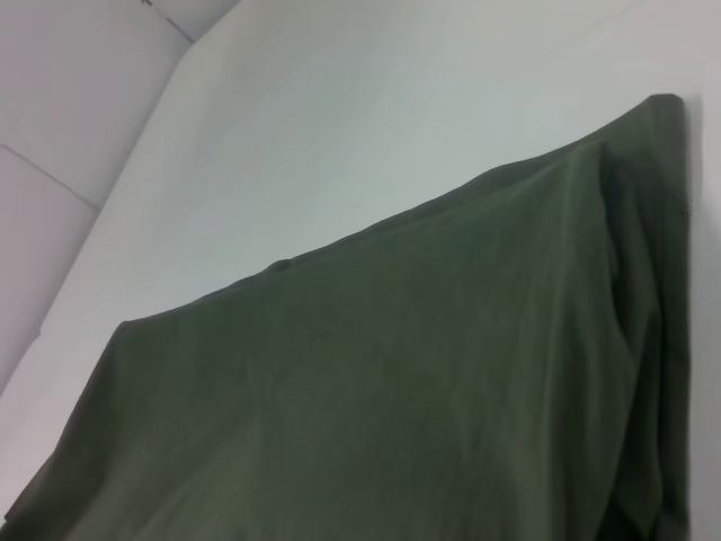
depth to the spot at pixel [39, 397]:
74.7 cm
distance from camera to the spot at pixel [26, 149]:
100.8 cm
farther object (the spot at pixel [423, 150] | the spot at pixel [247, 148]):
the spot at pixel [247, 148]
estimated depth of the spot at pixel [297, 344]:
41.7 cm
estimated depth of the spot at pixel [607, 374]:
24.9 cm
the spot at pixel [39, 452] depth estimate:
64.6 cm
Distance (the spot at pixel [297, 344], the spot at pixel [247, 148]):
35.0 cm
